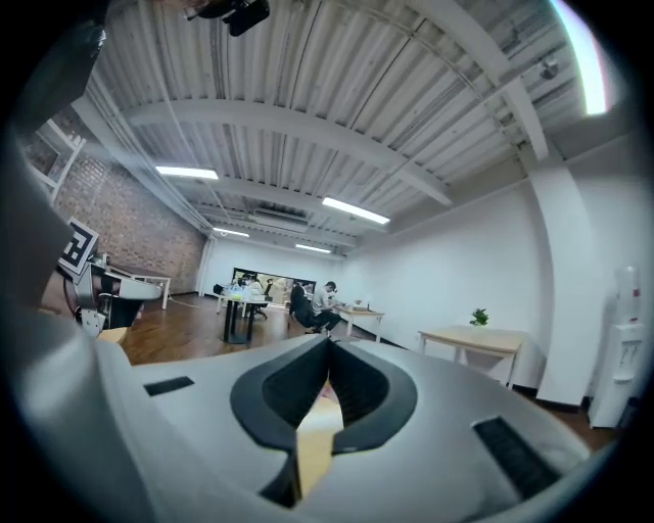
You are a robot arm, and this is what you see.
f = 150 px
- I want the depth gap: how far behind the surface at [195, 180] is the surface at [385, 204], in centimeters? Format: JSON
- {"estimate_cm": 109}
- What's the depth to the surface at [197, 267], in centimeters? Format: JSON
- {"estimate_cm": 473}
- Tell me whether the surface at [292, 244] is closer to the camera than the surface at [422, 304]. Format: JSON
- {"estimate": false}
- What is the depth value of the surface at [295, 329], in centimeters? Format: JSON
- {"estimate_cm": 337}
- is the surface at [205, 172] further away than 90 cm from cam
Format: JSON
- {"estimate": true}
